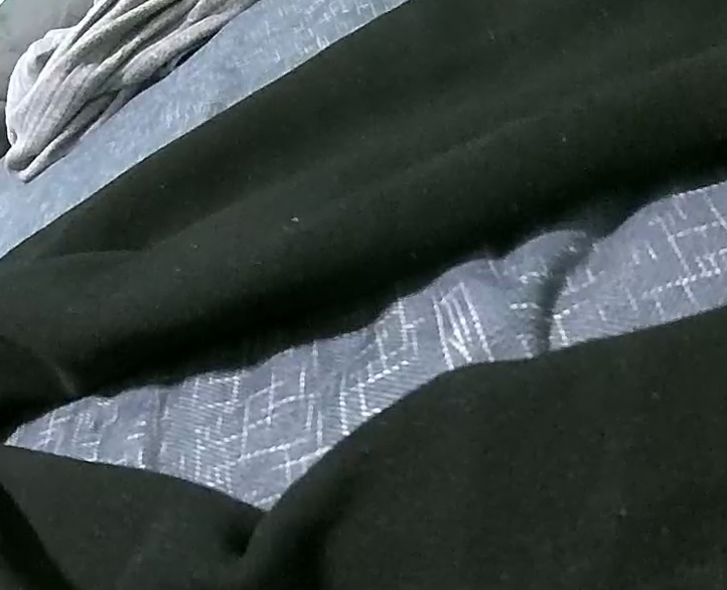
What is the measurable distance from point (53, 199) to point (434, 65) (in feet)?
1.145

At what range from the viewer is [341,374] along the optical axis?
156mm

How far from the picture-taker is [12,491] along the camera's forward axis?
0.603 ft

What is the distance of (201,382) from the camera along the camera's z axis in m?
0.181

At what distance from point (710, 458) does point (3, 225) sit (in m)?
0.567

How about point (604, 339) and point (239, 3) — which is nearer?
point (604, 339)

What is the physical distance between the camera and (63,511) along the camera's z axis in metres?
0.166

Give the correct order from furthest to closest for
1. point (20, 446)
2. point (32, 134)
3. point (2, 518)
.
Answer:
1. point (32, 134)
2. point (20, 446)
3. point (2, 518)

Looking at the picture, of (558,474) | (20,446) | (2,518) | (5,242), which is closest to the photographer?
(558,474)

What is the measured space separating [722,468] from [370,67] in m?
0.182

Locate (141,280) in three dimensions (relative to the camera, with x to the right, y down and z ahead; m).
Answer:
(-0.069, -0.006, 0.187)

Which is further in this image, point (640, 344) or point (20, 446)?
point (20, 446)

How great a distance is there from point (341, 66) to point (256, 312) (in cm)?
11.2

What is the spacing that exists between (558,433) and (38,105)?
0.589m

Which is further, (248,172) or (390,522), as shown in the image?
(248,172)

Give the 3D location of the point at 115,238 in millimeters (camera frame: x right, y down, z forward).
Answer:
(-104, -27, 252)

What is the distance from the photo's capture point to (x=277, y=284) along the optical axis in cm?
16.6

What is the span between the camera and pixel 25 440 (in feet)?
0.703

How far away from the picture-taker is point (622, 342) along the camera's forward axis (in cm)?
11.3

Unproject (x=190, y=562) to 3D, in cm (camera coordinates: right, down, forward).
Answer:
(-3.8, 6.1, 12.8)

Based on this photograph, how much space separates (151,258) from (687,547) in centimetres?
17.2

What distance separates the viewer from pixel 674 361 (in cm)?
10.5

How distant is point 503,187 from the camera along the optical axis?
0.487ft
